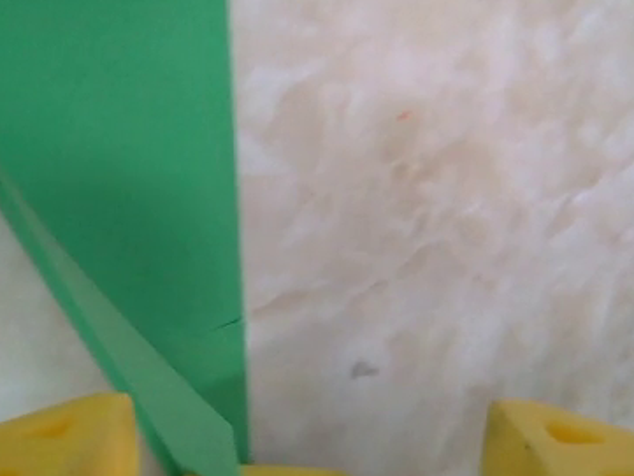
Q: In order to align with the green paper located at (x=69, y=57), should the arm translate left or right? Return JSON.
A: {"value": "left"}
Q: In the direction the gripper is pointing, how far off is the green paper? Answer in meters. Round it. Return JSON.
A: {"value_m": 0.07}
